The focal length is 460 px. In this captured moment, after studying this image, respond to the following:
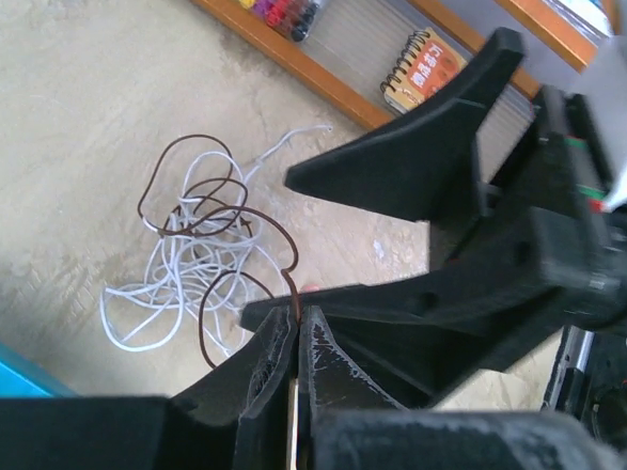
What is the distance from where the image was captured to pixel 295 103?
40.9cm

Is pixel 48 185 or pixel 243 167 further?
pixel 243 167

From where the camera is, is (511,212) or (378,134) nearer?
(511,212)

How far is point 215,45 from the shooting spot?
39.6 centimetres

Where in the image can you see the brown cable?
[294, 293]

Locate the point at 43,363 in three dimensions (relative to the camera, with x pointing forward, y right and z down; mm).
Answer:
(287, -168, 80)

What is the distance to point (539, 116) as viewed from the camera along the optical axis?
16.5 centimetres

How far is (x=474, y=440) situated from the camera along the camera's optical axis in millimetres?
31

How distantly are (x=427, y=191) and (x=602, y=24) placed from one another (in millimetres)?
230

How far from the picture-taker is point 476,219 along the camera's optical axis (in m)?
0.18

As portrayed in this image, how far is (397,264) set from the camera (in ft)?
1.31

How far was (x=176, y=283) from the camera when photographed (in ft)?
1.08

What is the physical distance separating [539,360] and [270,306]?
1.147 feet

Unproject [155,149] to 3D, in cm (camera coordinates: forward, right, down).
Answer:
(35.1, -12.0, -6.5)

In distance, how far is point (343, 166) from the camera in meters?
0.22

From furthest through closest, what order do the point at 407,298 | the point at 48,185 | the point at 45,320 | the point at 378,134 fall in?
the point at 48,185
the point at 45,320
the point at 378,134
the point at 407,298

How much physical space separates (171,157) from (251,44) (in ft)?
0.44

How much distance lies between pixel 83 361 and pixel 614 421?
424mm
